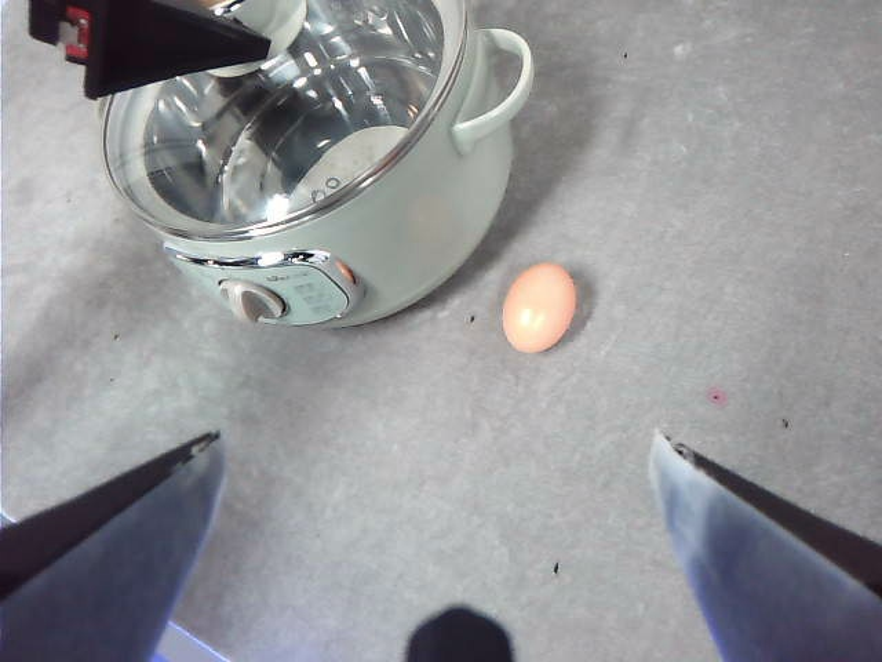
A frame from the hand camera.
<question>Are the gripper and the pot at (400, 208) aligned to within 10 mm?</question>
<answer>no</answer>
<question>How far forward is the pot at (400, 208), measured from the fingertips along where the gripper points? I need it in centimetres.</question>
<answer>22.4</answer>
